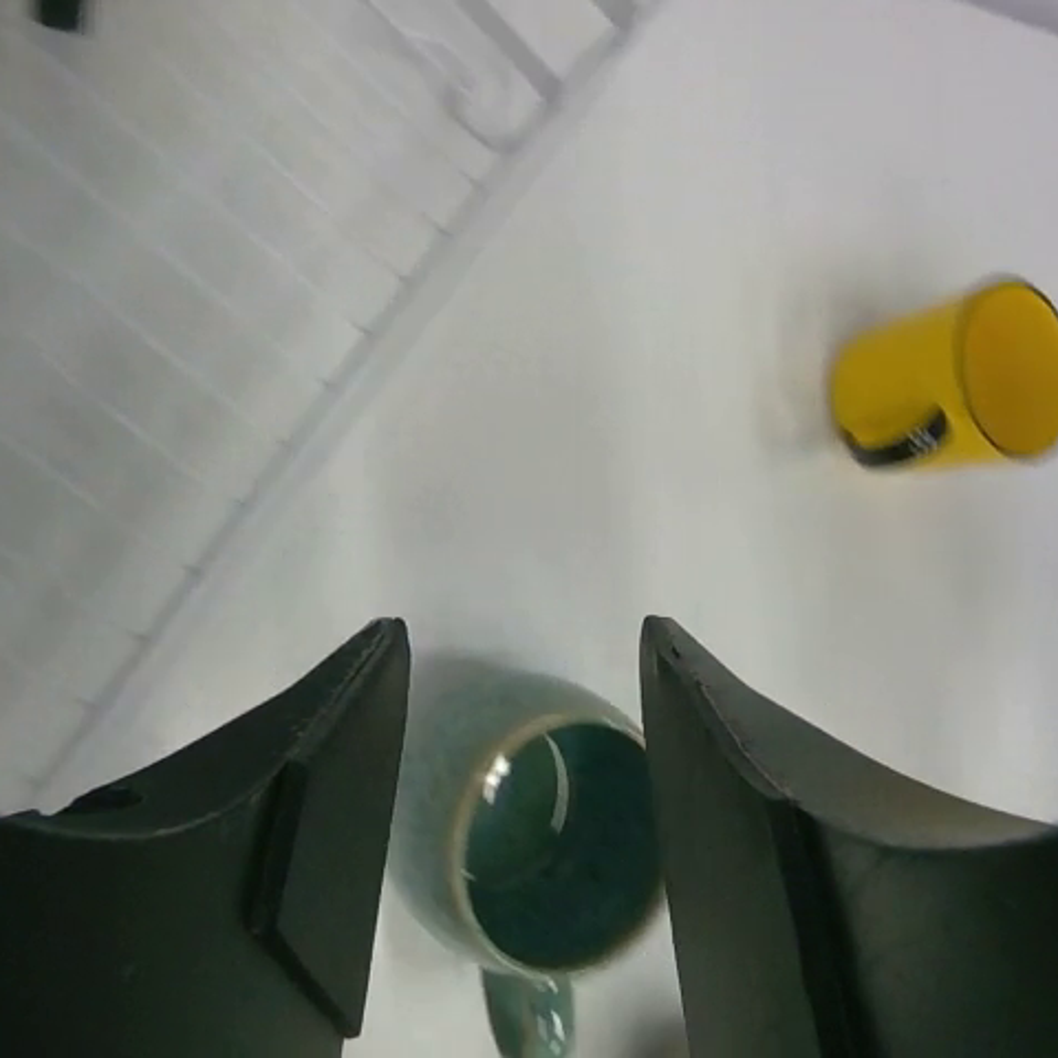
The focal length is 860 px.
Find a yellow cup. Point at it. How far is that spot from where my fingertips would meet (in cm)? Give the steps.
Where the fingertips would meet: at (521, 641), depth ≈ 14.9 cm
Yellow cup: at (957, 408), depth ≈ 39.2 cm
Forward = object depth - fingertip depth = 39.2 - 14.9 = 24.3 cm
Right of the fingertips ≈ 20.1 cm
Down from the fingertips ≈ -7.5 cm
Straight-line distance = sqrt(forward^2 + right^2 + down^2) = sqrt(24.3^2 + 20.1^2 + (-7.5)^2) = 32.4 cm
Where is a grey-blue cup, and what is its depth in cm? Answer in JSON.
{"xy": [527, 858], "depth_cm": 36.3}
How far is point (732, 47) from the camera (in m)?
0.45
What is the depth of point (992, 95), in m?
0.54
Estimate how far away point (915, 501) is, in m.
0.49
